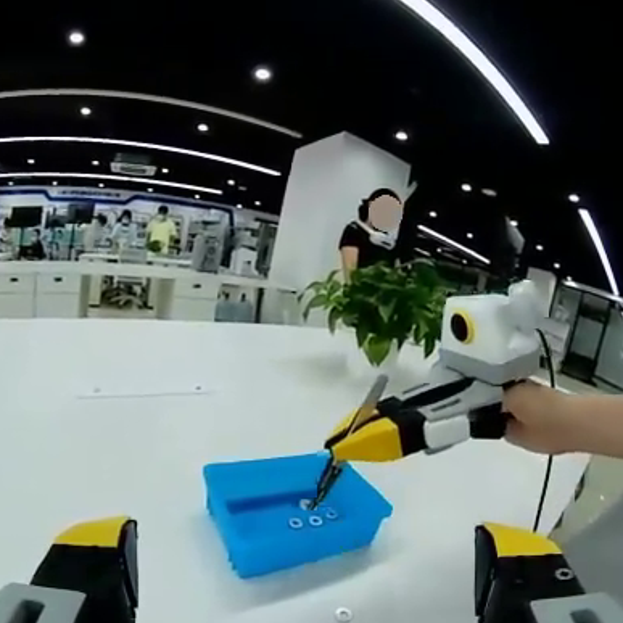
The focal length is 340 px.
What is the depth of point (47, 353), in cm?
60.9
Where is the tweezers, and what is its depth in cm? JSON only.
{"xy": [329, 477], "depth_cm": 24.5}
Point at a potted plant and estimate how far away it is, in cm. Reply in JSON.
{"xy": [385, 301], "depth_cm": 76.0}
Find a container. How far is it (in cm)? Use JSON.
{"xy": [251, 549], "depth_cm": 24.3}
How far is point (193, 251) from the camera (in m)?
3.094
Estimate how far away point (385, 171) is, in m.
3.002
